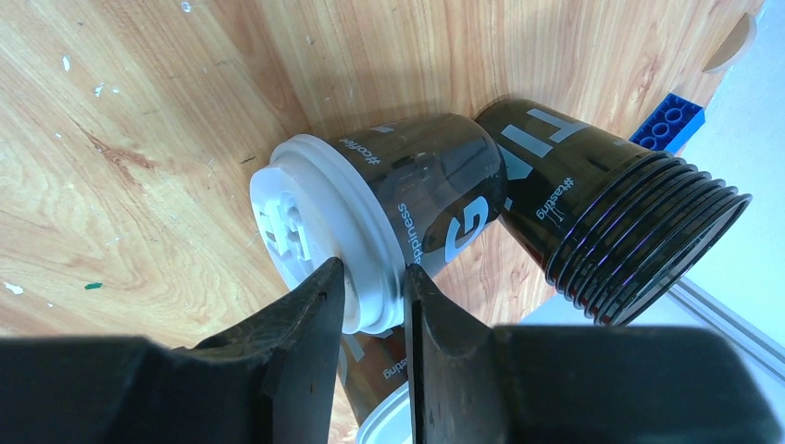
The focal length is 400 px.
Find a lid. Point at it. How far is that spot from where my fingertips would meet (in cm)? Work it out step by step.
Where the fingertips would meet: at (372, 267), depth ≈ 14.9 cm
Lid: at (319, 216), depth ≈ 13.4 cm
Ahead = object depth - fingertip depth = 13.4 - 14.9 = -1.5 cm
Right of the fingertips ≈ -1.7 cm
Down from the fingertips ≈ -1.9 cm
Straight-line distance = sqrt(ahead^2 + right^2 + down^2) = sqrt((-1.5)^2 + (-1.7)^2 + (-1.9)^2) = 3.0 cm
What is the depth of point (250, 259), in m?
0.215
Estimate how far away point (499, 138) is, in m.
0.221
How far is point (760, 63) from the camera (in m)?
0.391
